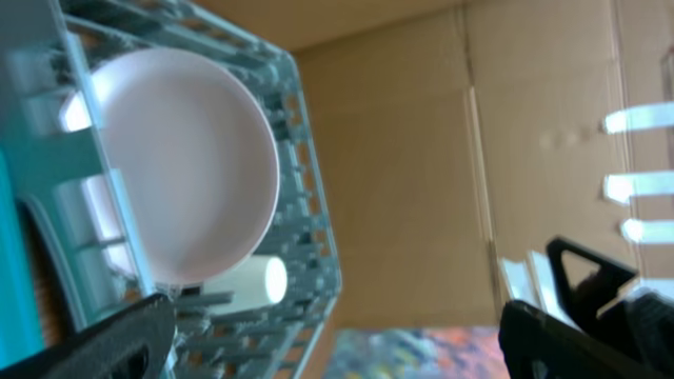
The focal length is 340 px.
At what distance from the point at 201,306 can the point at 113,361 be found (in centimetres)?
33.8

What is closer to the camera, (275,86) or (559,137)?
(275,86)

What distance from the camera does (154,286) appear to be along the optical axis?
26.3 cm

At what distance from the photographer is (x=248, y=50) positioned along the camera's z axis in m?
0.520

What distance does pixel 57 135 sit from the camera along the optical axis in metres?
0.244

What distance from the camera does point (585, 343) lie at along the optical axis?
0.220ft

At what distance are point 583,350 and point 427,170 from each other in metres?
0.791

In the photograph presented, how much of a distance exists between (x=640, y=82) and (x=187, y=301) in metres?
0.942

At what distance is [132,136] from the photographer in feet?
0.902

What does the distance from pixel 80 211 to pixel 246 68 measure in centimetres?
41.7

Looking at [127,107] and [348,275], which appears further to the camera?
[348,275]

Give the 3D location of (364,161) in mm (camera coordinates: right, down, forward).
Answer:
(67, -75, 870)

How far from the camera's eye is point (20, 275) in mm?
254

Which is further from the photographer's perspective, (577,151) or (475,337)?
(475,337)

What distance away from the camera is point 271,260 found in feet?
1.367

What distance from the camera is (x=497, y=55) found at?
0.776 metres

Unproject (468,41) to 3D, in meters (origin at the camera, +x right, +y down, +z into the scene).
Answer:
(0.301, -0.347, 0.789)

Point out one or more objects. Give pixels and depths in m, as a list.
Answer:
- plate (185, 167): 0.288 m
